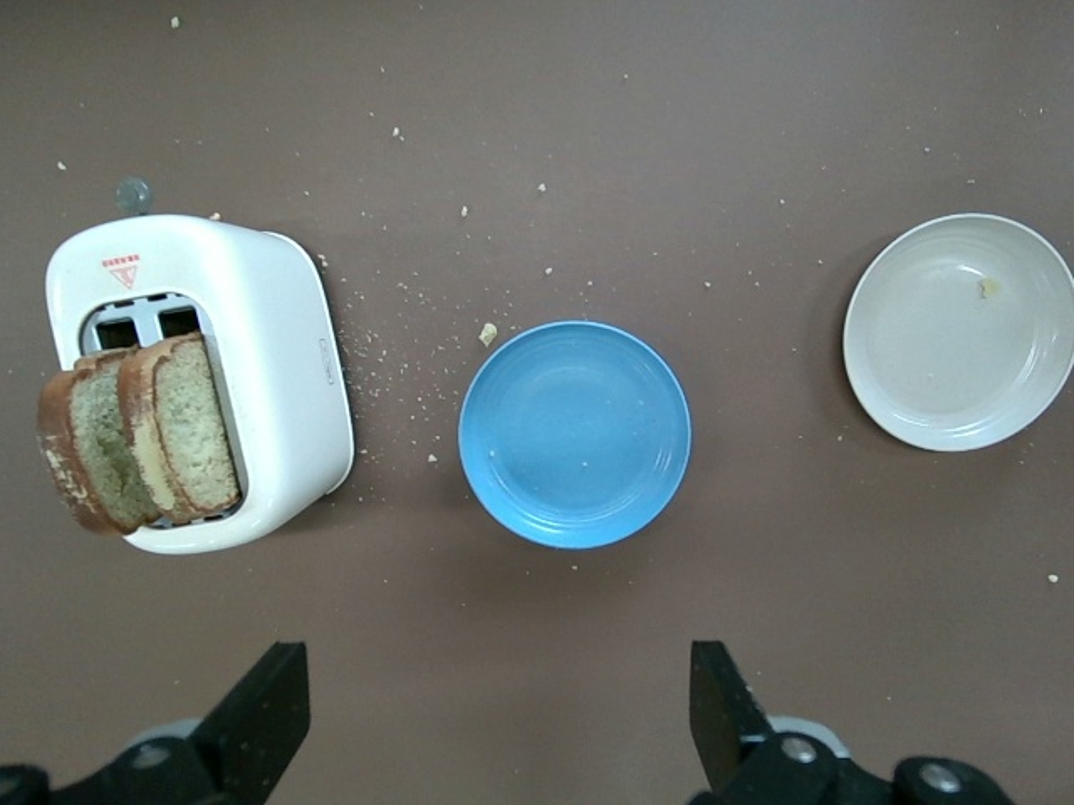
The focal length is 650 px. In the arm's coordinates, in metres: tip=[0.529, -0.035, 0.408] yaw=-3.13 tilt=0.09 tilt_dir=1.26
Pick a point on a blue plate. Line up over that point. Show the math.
Blue plate: at (574, 436)
Going straight down, the gripper lands at: (544, 399)
Offset right in the image ≈ 0.026 m
Offset up in the image ≈ -0.034 m
Image right, in the arm's axes = (cos(yaw), sin(yaw)) = (cos(-3.13), sin(-3.13)) = (-1.000, -0.012)
Image up, in the arm's axes = (-sin(yaw), cos(yaw)) = (0.012, -1.000)
Move = offset right * image right + offset up * image up = 0.026 * (-1.000, -0.012) + (-0.034) * (0.012, -1.000) = (-0.026, 0.034) m
Target = tip + move = (0.529, -0.035) + (-0.026, 0.034) = (0.503, -0.001) m
Length of the move = sqrt((-0.026)^2 + 0.034^2) = 0.043 m
Lined up already (within 0.02 m)? 0.043 >= 0.02, so no
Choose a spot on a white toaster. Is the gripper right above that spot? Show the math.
White toaster: at (277, 336)
Going straight down, the gripper lands at: (544, 399)
Offset right in the image ≈ -0.179 m
Offset up in the image ≈ 0.066 m
Image right, in the arm's axes = (cos(yaw), sin(yaw)) = (cos(-3.13), sin(-3.13)) = (-1.000, -0.012)
Image up, in the arm's axes = (-sin(yaw), cos(yaw)) = (0.012, -1.000)
Move = offset right * image right + offset up * image up = -0.179 * (-1.000, -0.012) + 0.066 * (0.012, -1.000) = (0.180, -0.064) m
Target = tip + move = (0.529, -0.035) + (0.180, -0.064) = (0.709, -0.099) m
Length of the move = sqrt(0.180^2 + (-0.064)^2) = 0.191 m
Lined up (within 0.02 m)? 0.191 >= 0.02, so no
